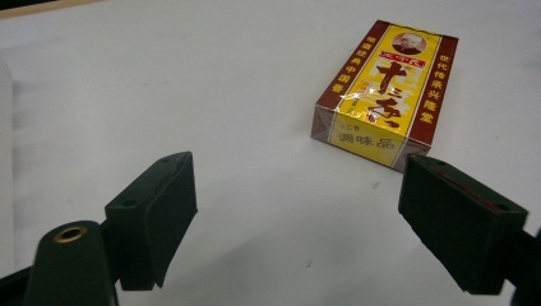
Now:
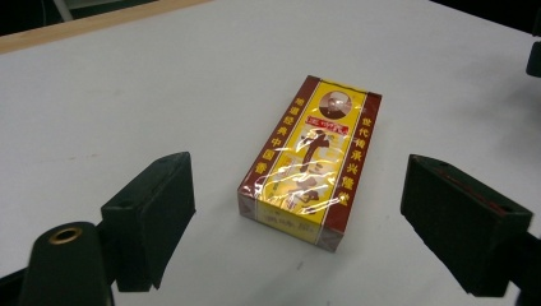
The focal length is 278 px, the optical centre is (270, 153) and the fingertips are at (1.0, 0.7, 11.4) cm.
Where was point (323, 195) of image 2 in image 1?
[405, 113]
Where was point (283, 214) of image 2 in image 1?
[363, 128]
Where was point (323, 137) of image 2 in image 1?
[399, 67]
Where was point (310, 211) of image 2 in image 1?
[393, 125]
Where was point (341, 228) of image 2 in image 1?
[427, 141]
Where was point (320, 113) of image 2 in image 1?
[394, 49]
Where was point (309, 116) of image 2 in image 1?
[382, 51]
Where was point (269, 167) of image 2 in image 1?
[346, 88]
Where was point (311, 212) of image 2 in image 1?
[394, 126]
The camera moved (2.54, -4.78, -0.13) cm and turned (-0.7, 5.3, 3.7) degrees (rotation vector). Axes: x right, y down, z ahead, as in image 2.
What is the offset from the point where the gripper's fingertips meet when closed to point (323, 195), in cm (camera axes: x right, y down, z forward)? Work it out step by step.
Match in image 1: (405, 113)
Lens distortion: small
With the camera's turn undone = (405, 113) rotated by (0.7, -5.3, -3.7) degrees = (372, 104)
Shift in y = 104 - 195 = -91 px
Pixels from centre = 104 - 153 = -49 px
Depth = (focal length × move down - pixels from centre × move ahead) / shift = (278 × (-4.78) - (-49) × (-0.13)) / (-91) = (-1328.84 - 6.37) / (-91) = -1335.21 / (-91) = 14.7 cm
Right of the camera = (x - centre x) × depth / focal length = (323 - 270) × 14.7 / 278 = 2.8 cm
Down from the camera = (y - centre y) × depth / focal length = (195 - 153) × 14.7 / 278 = 2.2 cm
Offset = (right, down, depth) - fingertips = (2.8, 2.2, 14.7) - (1.0, 0.7, 11.4) = (1.8, 1.5, 3.3) cm
Between the fingers? no
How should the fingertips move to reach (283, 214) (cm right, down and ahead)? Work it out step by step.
Match in image 1: (363, 128)
Lens distortion: small
With the camera's turn undone = (363, 128) rotated by (0.7, -5.3, -3.7) degrees = (333, 120)
Shift in y = 120 - 214 = -94 px
Pixels from centre = 120 - 153 = -33 px
Depth = (focal length × move down - pixels from centre × move ahead) / shift = (278 × (-4.78) - (-33) × (-0.13)) / (-94) = (-1328.84 - 4.29) / (-94) = -1333.13 / (-94) = 14.2 cm
Right of the camera = (x - centre x) × depth / focal length = (283 - 270) × 14.2 / 278 = 0.7 cm
Down from the camera = (y - centre y) × depth / focal length = (214 - 153) × 14.2 / 278 = 3.1 cm
Offset = (right, down, depth) - fingertips = (0.7, 3.1, 14.2) - (1.0, 0.7, 11.4) = (-0.3, 2.4, 2.8) cm
Between the fingers? no
